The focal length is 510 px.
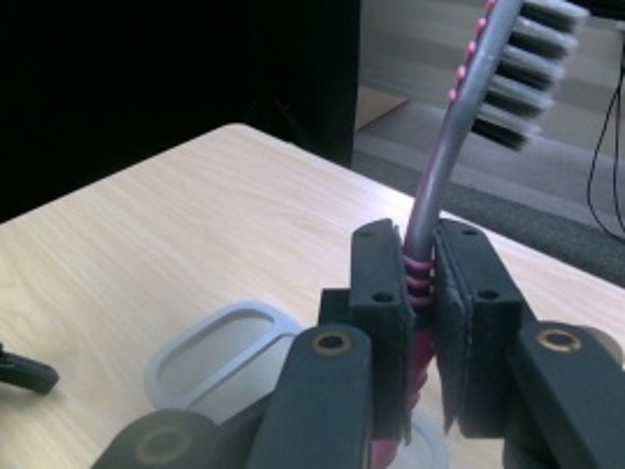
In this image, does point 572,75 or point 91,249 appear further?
point 572,75

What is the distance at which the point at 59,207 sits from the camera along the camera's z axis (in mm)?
607

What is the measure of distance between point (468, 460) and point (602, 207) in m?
1.468

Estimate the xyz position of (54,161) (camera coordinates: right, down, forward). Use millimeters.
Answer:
(-562, -161, 1175)

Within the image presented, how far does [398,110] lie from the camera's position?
2.162 metres

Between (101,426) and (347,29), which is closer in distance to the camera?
(101,426)

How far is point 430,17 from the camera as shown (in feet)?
5.075

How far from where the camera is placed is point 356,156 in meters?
2.140

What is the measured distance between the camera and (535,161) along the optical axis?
1.624 m

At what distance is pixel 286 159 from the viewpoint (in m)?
0.650

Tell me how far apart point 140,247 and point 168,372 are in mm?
286

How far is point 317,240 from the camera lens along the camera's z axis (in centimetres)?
51.4

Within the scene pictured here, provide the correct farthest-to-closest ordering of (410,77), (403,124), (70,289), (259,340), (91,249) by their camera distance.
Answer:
(403,124), (410,77), (91,249), (70,289), (259,340)

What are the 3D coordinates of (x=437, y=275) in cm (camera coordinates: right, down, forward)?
(2.4, 0.8, 9.3)

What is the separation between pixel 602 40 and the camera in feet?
3.983

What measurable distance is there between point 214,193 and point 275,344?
0.355m

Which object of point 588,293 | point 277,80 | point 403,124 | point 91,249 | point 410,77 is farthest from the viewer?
point 403,124

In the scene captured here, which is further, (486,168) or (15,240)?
(486,168)

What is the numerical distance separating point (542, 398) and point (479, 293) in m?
0.020

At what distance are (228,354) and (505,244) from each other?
1.010 feet

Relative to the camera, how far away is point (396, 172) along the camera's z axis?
1.997 metres

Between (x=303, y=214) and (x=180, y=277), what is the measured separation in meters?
0.144

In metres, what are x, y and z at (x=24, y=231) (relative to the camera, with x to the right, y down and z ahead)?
(-0.306, -0.004, 0.577)
